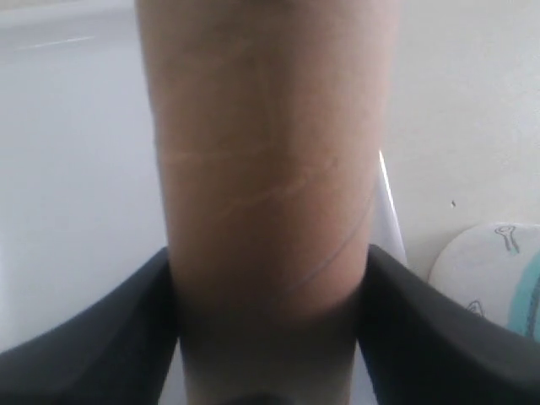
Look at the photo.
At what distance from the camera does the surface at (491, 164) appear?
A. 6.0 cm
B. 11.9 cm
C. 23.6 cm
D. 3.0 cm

C.

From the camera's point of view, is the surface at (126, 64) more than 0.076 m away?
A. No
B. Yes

B.

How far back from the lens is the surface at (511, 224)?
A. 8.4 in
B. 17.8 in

A.

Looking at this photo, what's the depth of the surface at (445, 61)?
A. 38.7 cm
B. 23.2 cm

B.

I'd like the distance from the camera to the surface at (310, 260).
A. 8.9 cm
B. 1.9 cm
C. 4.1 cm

A.

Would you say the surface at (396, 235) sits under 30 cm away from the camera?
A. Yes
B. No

A.

